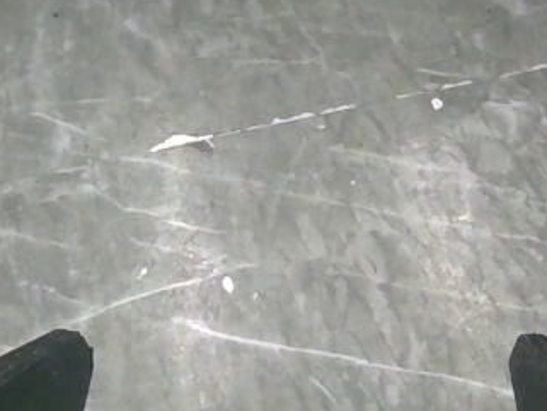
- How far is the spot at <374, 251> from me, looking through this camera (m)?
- 0.363 metres
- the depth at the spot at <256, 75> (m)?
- 0.415 metres
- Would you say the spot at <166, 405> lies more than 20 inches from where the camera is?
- no
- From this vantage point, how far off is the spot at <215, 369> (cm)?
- 35.8 centimetres
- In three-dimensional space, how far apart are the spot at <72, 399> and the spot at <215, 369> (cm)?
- 21.9 centimetres
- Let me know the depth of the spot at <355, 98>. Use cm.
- 39.7 centimetres
